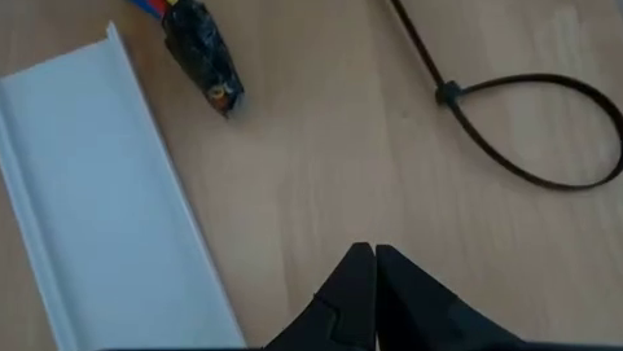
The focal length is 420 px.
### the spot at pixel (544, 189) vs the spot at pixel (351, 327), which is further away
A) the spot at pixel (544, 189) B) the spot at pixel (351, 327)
A

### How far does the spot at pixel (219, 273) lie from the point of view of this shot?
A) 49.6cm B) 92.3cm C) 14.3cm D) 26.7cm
C

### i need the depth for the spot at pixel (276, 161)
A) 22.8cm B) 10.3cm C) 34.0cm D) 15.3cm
D

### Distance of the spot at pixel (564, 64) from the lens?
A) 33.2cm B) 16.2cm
B

